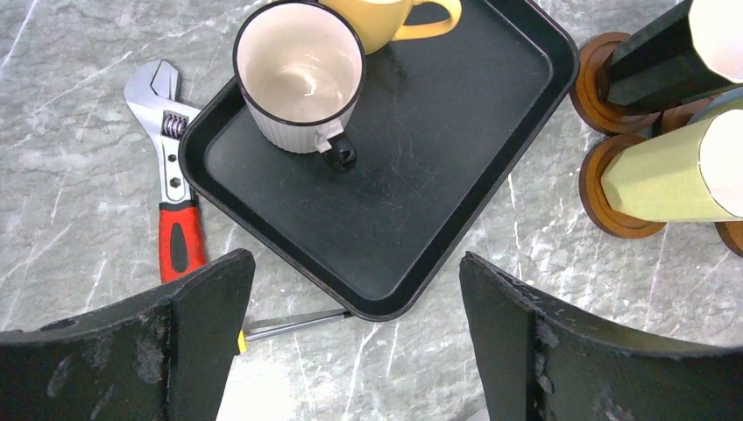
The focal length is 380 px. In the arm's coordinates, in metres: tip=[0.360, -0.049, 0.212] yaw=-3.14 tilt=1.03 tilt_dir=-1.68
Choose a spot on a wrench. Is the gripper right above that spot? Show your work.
Wrench: pixel (163, 116)
Spot straight below the gripper: (326, 260)
Offset right in the picture ≈ -0.141 m
Offset up in the picture ≈ 0.117 m
Picture right, in the arm's axes = (cos(yaw), sin(yaw)) = (cos(-3.14), sin(-3.14)) = (-1.000, -0.002)
Picture up, in the arm's axes = (-sin(yaw), cos(yaw)) = (0.002, -1.000)
Move = offset right * picture right + offset up * picture up = -0.141 * (-1.000, -0.002) + 0.117 * (0.002, -1.000) = (0.141, -0.117) m
Goal = tip + move = (0.360, -0.049) + (0.141, -0.117) = (0.501, -0.166) m
Distance to move = sqrt(0.141^2 + (-0.117)^2) = 0.183 m
Lined up (within 0.02 m)? 0.183 >= 0.02, so no
